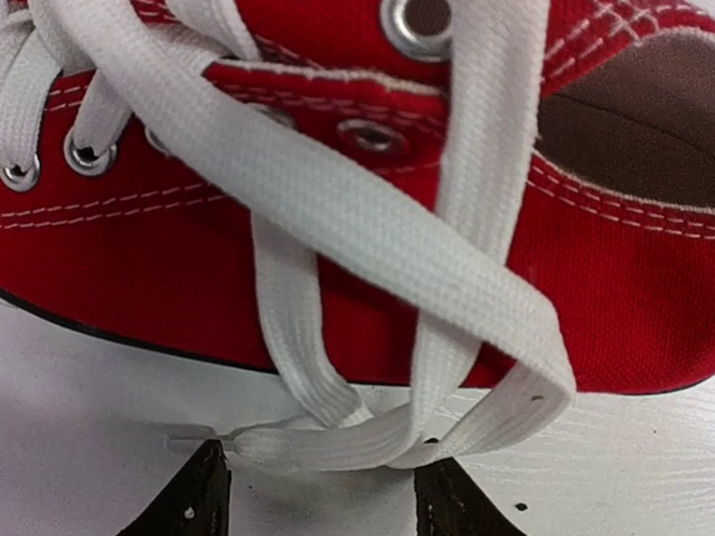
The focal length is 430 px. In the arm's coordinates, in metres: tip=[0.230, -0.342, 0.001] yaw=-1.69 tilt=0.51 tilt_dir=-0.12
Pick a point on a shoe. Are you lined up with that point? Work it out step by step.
Shoe: at (125, 307)
Going straight down, the gripper lands at: (328, 456)
Gap right in the image ≈ -0.035 m
Gap up in the image ≈ 0.039 m
Image right, in the arm's axes = (cos(yaw), sin(yaw)) = (cos(-1.69), sin(-1.69)) = (-0.119, -0.993)
Image up, in the arm's axes = (-sin(yaw), cos(yaw)) = (0.993, -0.119)
Move = gap right · image right + gap up · image up = -0.035 · (-0.119, -0.993) + 0.039 · (0.993, -0.119) = (0.043, 0.030) m
Goal = tip + move = (0.230, -0.342) + (0.043, 0.030) = (0.273, -0.312) m
Length of the move = √(0.043² + 0.030²) = 0.052 m
Lined up (within 0.02 m)? 0.052 ≥ 0.02, so no
